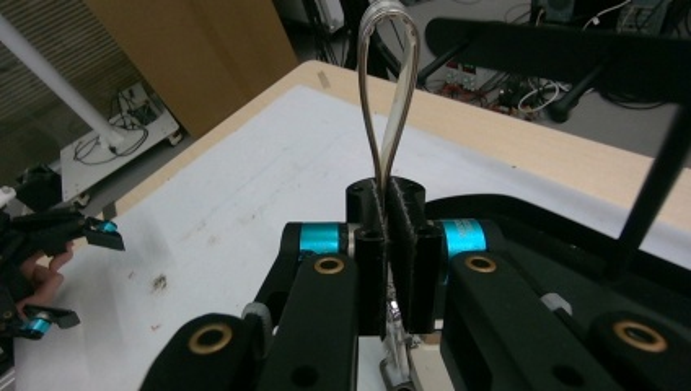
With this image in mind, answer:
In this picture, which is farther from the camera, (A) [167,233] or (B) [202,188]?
(B) [202,188]

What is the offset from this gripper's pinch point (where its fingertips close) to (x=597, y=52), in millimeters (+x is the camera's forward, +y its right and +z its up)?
(27, 91, 63)

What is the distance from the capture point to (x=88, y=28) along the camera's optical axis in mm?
1970

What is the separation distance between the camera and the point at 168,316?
1.183 ft

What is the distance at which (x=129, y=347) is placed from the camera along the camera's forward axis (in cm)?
35.1

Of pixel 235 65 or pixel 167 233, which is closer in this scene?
pixel 167 233

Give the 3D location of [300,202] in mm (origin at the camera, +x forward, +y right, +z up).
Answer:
(408, -51, -9)

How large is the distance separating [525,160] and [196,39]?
1.68 m

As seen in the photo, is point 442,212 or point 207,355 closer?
point 207,355

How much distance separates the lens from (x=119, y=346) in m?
0.36

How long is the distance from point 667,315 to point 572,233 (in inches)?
2.85

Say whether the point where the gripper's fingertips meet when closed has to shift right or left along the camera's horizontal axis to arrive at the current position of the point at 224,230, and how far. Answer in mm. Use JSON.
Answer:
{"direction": "left", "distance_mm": 153}

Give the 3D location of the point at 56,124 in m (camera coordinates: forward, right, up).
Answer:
(2.061, -1.695, 0.413)

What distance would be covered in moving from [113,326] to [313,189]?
0.26 meters

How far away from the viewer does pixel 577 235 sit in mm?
266

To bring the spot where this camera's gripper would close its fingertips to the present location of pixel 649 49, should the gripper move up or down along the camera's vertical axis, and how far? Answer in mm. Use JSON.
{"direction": "up", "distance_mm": 59}

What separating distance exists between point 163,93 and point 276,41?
2.071 ft

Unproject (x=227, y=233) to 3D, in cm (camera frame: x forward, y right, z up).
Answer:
(41.5, -13.8, -4.6)

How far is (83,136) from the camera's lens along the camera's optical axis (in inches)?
85.43

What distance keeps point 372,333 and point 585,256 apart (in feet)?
0.84

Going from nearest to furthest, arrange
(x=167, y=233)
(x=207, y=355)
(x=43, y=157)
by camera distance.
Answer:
1. (x=207, y=355)
2. (x=167, y=233)
3. (x=43, y=157)

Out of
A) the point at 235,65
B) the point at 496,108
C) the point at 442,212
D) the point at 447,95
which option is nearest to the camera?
the point at 442,212

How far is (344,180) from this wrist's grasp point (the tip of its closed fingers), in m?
0.30

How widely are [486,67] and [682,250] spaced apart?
217 millimetres

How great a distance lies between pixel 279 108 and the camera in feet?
1.86

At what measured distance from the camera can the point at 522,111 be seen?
4.130 ft

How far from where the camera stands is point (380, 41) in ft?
4.52
